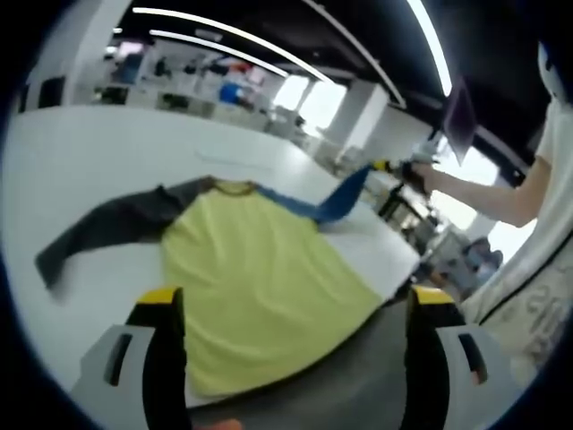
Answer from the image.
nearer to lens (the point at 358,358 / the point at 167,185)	The point at 358,358
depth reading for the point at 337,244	47.7 cm
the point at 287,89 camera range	672.4 cm
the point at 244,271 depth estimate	27.6 cm
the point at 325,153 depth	422.0 cm
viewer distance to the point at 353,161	393.8 cm
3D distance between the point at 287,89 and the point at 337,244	801.9 cm
